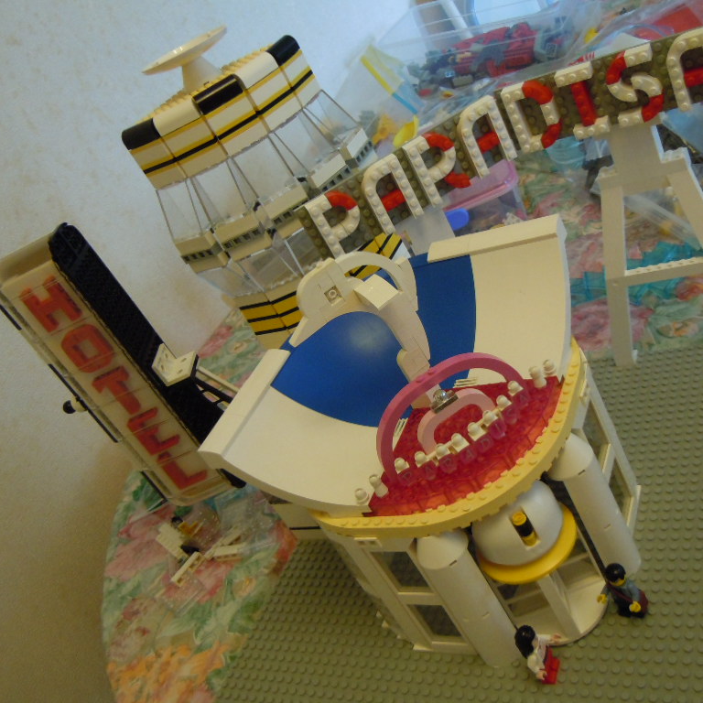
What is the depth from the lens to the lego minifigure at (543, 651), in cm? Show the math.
Opposite edges: (519, 626), (554, 684)
True span across the view ~ 4.0 cm
Apparent span = sqrt((554 - 519)**2 + (684 - 626)**2) = 68 px
Focal length ~ 810 px
Depth = focal length * true span / apparent span = 810 * 4.0 / 68 = 47.6 cm
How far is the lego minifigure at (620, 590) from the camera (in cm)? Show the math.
Opposite edges: (604, 567), (645, 616)
True span across the view ~ 3.8 cm
Apparent span = sqrt((645 - 604)**2 + (616 - 567)**2) = 64 px
Depth = focal length * true span / apparent span = 810 * 3.8 / 64 = 48.1 cm
